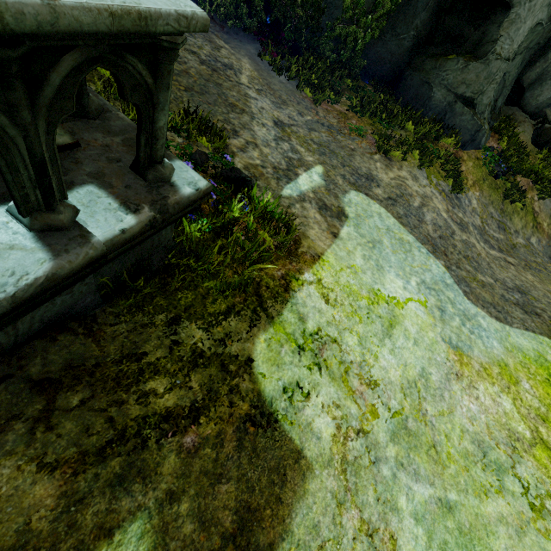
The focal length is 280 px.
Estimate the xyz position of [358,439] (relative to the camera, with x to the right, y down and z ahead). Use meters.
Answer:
(0.78, 1.53, 2.57)

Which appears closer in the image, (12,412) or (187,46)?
(12,412)

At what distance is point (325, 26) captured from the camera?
852 cm

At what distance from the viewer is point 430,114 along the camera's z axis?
872 cm

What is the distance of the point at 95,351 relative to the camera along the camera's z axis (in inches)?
73.5

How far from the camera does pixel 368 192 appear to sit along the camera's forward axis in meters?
5.96

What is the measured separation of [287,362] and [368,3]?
10587 millimetres

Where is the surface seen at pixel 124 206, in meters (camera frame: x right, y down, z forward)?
(-0.90, -0.41, 1.64)

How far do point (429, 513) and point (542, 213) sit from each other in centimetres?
1205

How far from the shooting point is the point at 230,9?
7559 millimetres

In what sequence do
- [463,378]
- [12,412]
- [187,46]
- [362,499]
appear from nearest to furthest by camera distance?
[12,412] < [362,499] < [463,378] < [187,46]

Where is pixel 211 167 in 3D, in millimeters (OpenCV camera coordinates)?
(-884, -1490, 3799)

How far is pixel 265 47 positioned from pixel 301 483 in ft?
31.4

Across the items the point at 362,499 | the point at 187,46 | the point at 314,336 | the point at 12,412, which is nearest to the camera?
the point at 12,412

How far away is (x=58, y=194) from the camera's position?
1.39 metres

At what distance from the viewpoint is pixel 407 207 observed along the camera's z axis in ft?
20.5

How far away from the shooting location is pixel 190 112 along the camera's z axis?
443 centimetres

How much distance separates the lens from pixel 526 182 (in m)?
9.84

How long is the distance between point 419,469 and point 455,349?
6.57 feet

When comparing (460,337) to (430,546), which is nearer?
(430,546)

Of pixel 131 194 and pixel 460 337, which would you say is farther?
pixel 460 337

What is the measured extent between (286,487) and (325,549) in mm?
470

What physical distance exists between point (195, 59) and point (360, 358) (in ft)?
21.5
